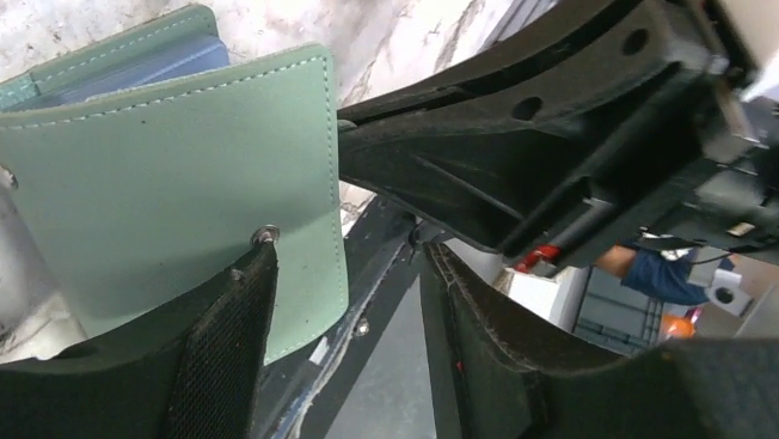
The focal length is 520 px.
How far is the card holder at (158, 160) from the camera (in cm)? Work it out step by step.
Physical size ≈ 7.9 cm
Opposite edges: (44, 257), (336, 141)
Size in the image = √((336 - 44)² + (257 - 141)²) = 314 px
Depth = focal length × physical size / size in the image = 520 × 7.9 / 314 = 13.1 cm
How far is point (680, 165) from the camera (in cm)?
14.2
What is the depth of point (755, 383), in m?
0.032
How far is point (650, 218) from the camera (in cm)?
15.8
